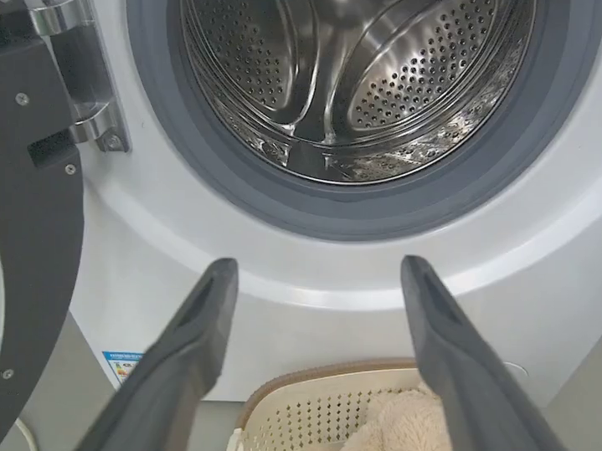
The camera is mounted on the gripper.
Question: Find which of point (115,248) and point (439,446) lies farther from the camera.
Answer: point (115,248)

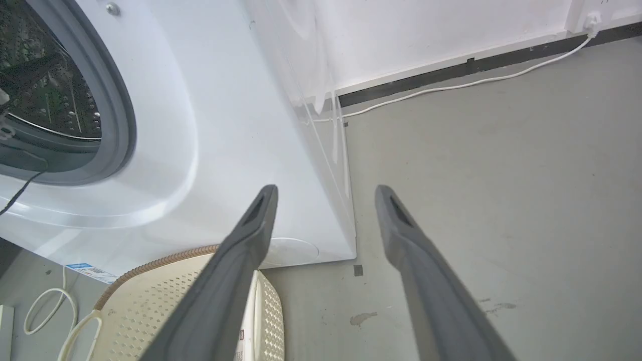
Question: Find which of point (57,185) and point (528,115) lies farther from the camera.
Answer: point (528,115)

